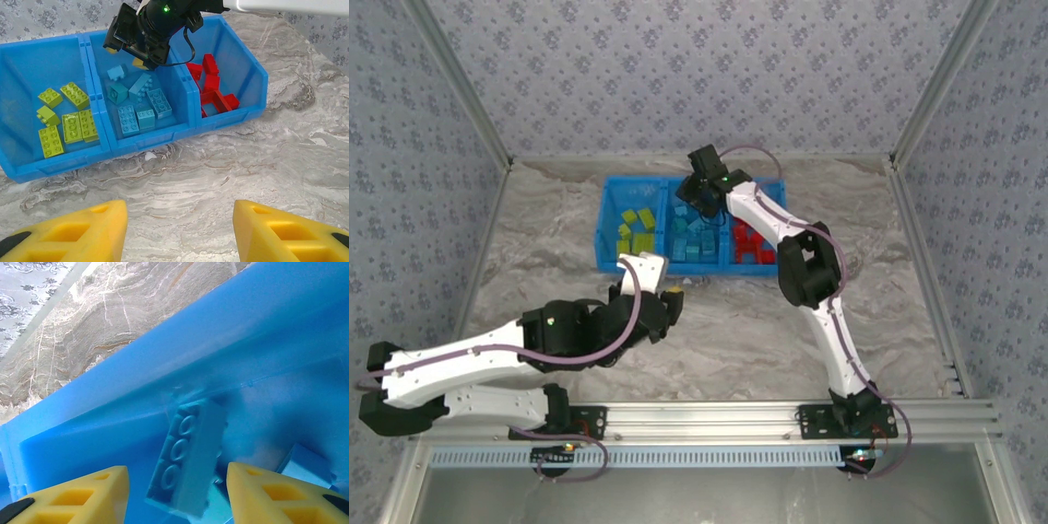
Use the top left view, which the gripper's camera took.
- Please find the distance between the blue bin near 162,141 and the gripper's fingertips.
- 299 mm
